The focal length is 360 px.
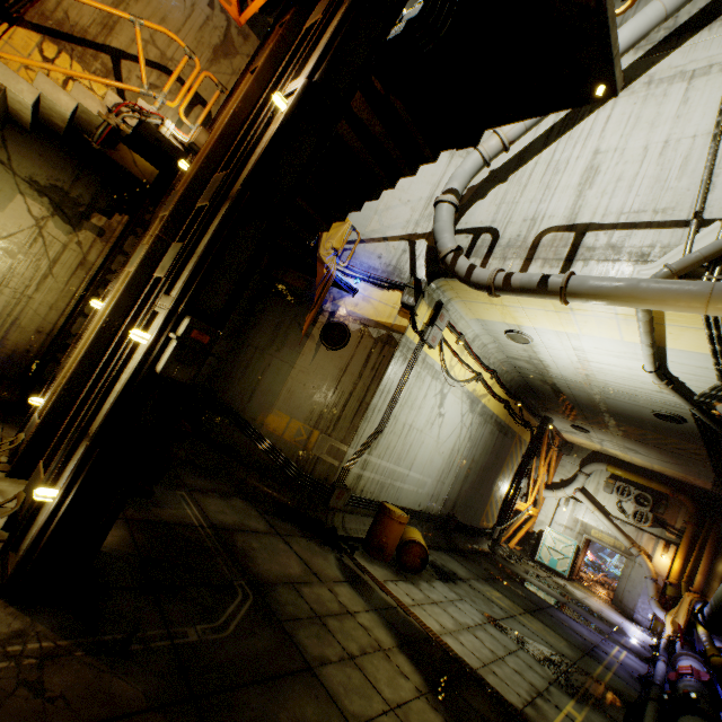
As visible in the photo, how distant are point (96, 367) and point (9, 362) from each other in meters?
3.52

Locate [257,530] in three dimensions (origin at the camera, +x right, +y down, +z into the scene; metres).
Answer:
(-2.03, 3.34, 7.11)

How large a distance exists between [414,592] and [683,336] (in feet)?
25.2

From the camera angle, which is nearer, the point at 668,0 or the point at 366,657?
the point at 366,657

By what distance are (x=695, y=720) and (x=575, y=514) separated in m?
15.4

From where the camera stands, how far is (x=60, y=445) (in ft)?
13.8

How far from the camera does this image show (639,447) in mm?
16156

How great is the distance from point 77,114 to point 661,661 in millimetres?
19830

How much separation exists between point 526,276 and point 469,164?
3.56 meters

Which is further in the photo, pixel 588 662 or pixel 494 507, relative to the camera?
pixel 494 507

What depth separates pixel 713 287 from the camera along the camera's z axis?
534cm

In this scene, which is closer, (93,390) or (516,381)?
(93,390)

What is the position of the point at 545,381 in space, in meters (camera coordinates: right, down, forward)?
(7.02, 0.79, 13.74)

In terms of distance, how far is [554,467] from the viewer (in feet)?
72.1

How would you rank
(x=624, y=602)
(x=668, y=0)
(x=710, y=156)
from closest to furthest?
(x=710, y=156) < (x=668, y=0) < (x=624, y=602)

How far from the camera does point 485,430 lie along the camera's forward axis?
14.2 metres

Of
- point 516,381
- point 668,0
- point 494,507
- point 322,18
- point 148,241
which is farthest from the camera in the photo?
point 494,507

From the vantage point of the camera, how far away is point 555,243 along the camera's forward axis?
25.9 feet

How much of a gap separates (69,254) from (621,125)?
1224 centimetres

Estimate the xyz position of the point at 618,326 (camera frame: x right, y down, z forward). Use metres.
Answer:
(5.69, -0.76, 7.96)

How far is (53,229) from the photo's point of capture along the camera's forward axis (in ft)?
23.5

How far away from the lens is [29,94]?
523 cm

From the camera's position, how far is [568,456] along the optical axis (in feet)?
72.0
